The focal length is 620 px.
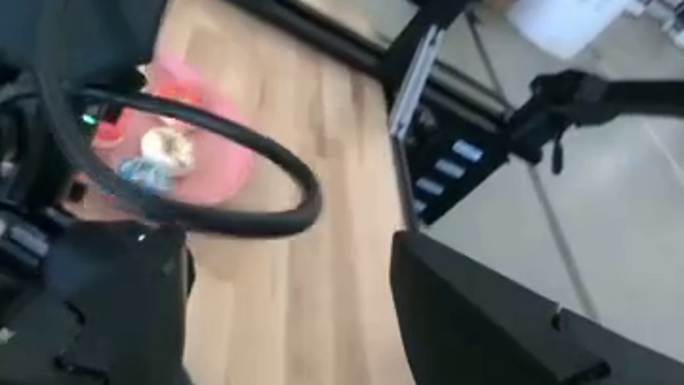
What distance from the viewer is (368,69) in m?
0.783

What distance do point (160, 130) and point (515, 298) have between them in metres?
0.431

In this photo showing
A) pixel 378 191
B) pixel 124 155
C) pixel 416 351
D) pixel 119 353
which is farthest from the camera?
pixel 378 191

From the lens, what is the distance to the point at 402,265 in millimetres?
106

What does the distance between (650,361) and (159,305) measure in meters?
0.055

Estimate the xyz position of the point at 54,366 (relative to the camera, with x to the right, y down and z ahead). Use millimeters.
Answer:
(-28, 17, 57)

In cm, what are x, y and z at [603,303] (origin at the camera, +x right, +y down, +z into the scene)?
(70.4, 30.2, 185.5)

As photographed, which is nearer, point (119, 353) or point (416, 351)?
point (119, 353)

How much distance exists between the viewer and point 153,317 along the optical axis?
0.074 meters

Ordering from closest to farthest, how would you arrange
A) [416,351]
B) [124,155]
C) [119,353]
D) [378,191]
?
1. [119,353]
2. [416,351]
3. [124,155]
4. [378,191]

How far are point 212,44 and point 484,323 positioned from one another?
2.005ft

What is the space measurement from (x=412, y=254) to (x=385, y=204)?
0.542 m

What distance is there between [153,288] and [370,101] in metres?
0.682

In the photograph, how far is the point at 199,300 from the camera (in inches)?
16.05

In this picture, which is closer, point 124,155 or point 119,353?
point 119,353

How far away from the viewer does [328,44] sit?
0.759 metres

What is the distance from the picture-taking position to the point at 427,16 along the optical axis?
77.1cm

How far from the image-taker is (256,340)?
415 millimetres

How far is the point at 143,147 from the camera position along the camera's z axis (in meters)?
0.457

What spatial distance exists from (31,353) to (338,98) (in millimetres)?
667

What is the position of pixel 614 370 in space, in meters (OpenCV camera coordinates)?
(0.027, 0.018, 0.068)

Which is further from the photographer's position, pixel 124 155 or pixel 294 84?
pixel 294 84

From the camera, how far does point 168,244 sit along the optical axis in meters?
0.094
